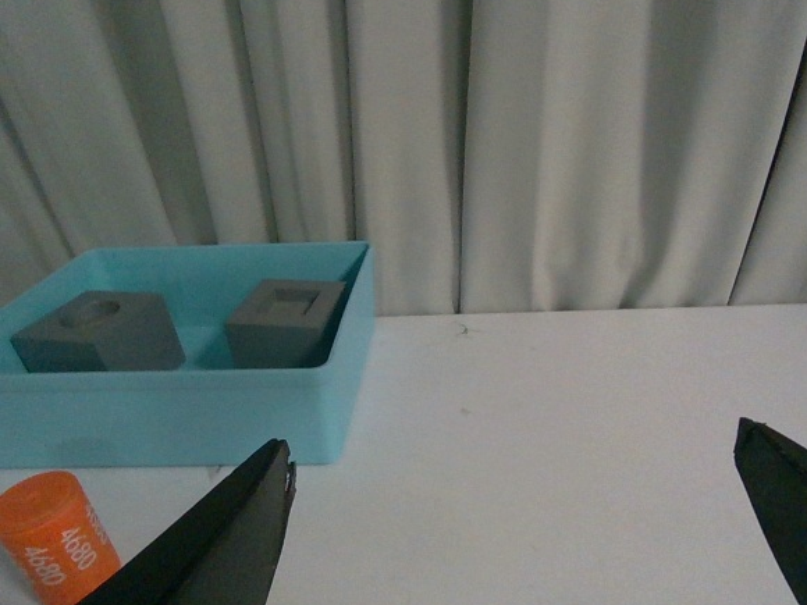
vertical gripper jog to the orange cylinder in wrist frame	Down 0.200 m.
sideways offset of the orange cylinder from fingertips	Left 0.237 m.
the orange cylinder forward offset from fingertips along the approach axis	0.137 m.
